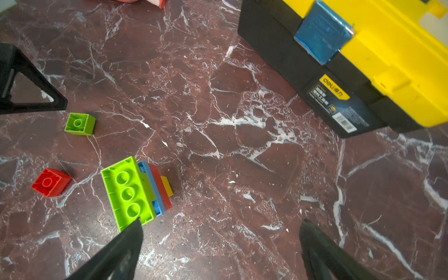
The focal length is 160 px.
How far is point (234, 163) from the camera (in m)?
0.30
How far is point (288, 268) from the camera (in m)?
0.26
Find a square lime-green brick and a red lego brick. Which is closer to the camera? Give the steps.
Square lime-green brick: pixel (80, 124), depth ≈ 27.5 cm
Red lego brick: pixel (52, 181), depth ≈ 24.8 cm
Depths: 24.8 < 27.5
Closer: red lego brick
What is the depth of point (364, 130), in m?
0.28
